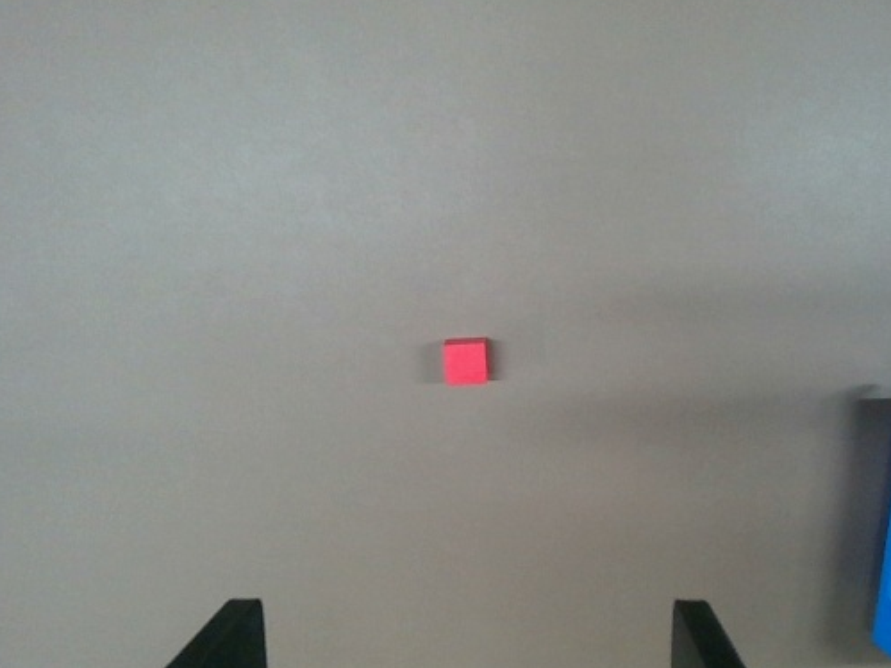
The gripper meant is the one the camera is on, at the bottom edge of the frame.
What move in the plane at right angles to the fingers makes the tool tip face the red cube head-on? I need it in cm.
left 3.1cm, then up 4.6cm
Tell me the along-axis distance from the gripper's tips to the red cube. I need it in cm.
roughly 41.9cm
